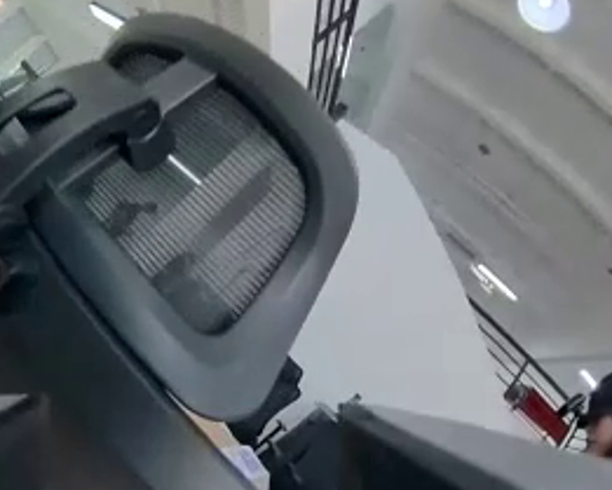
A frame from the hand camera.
Give me the range from the camera to pixel 404,341. Use m. Answer: 3.52 metres.
How far would I have to move to get from pixel 334,38 to pixel 446,298 in a straight line, in m? Answer: 2.73 metres.
Estimate, in the real 3D scene, the distance from pixel 338,371 to pixel 474,345. Use m. Answer: 1.46 metres.
Can you tell how far pixel 334,38 is from the camera, in m? Answer: 2.93 metres.
How far is pixel 310,484 from me, looking through this camera, in m? Answer: 2.25 metres.
How far does pixel 472,366 sit from pixel 310,484, in m? Answer: 2.11 metres.
distance from camera to pixel 474,345, in m? Answer: 3.63 metres.
What depth does the camera see pixel 446,298 at, in m? Answer: 3.74 metres.
